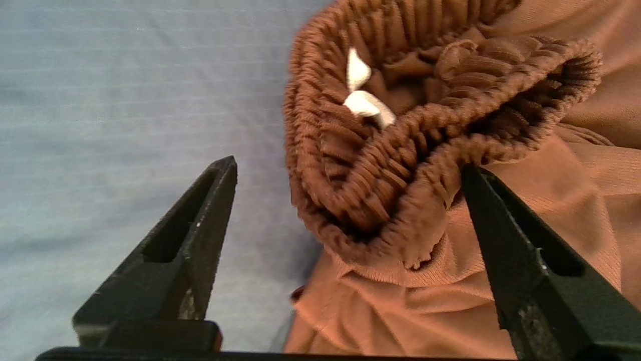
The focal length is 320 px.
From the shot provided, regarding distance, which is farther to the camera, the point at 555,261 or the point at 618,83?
the point at 618,83

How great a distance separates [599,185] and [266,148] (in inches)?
6.32

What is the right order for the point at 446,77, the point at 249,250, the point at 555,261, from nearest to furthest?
the point at 555,261 < the point at 446,77 < the point at 249,250

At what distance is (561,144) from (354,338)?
0.14 metres

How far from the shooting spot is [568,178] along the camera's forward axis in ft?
0.46

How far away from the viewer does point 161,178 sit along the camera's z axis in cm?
15.6

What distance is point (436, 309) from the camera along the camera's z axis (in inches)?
5.85

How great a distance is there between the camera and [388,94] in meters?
0.14

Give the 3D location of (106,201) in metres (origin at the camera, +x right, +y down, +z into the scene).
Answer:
(-0.105, 0.010, 0.156)

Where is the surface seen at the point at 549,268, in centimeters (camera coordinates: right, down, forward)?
(5.3, 2.0, 7.3)

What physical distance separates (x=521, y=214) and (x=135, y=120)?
0.16 metres

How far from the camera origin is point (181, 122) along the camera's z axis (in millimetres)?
154

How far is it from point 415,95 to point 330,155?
0.05 metres

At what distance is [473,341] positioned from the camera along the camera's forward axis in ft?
0.50

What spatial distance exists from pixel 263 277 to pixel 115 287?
0.406 feet

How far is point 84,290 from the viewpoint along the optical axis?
159mm

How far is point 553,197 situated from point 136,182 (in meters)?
0.20

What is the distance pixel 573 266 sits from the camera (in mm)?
75

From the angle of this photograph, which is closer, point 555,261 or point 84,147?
point 555,261

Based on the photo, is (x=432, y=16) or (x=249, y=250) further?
(x=249, y=250)

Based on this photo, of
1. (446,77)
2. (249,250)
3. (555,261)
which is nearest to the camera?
(555,261)

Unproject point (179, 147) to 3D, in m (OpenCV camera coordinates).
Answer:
(-0.069, -0.016, 0.156)

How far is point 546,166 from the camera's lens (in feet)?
0.46
